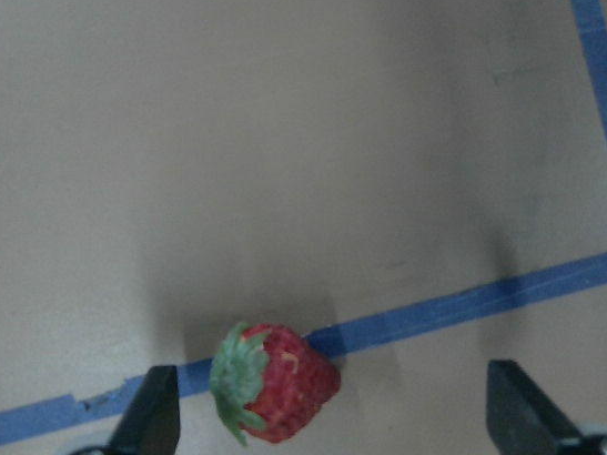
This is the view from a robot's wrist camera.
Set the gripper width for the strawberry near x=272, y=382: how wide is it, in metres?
roughly 0.032m

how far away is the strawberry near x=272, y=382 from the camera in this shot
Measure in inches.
Estimated at 5.3in.

